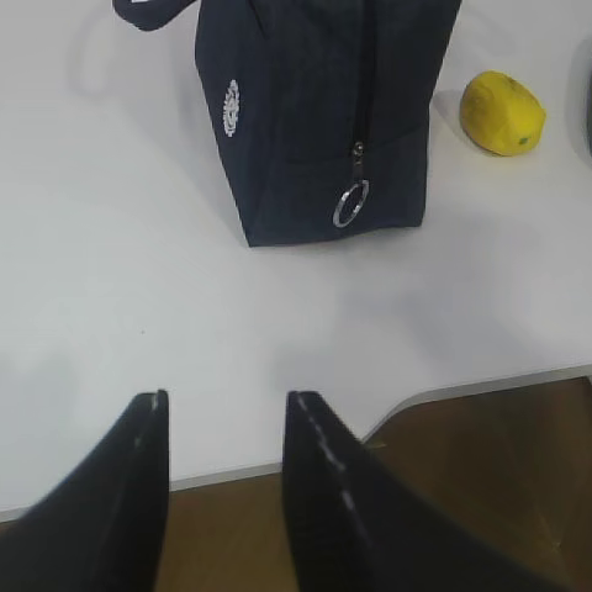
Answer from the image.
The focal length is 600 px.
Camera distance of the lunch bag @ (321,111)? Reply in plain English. The distance from the camera to the lunch bag @ (321,111) comes out to 31.0 cm.
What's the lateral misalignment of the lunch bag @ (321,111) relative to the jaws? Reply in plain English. The sideways correction needed to align the end effector with the lunch bag @ (321,111) is 4.9 cm to the right.
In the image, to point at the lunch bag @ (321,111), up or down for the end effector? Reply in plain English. To point straight at the lunch bag @ (321,111), the robot's hand shifts in its camera picture up.
